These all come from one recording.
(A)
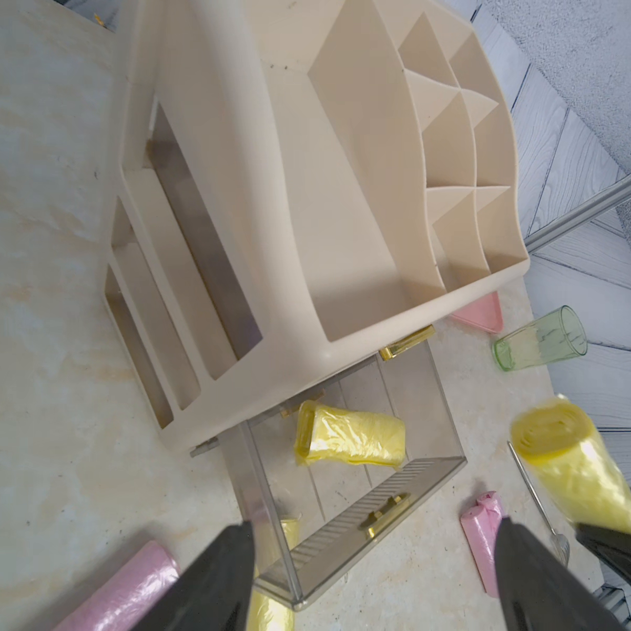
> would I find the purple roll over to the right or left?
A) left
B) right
A)
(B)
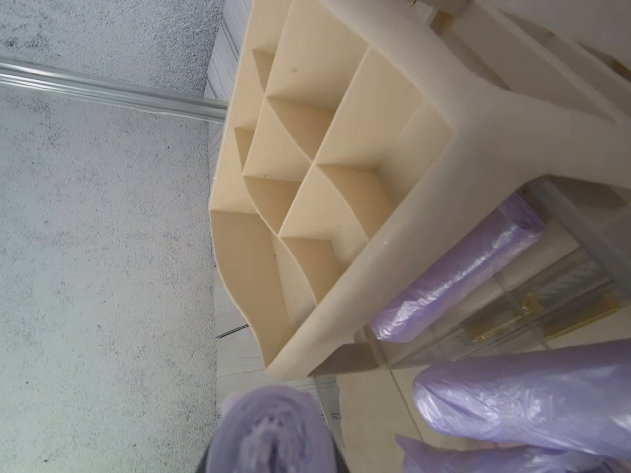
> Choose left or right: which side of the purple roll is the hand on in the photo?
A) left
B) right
A)
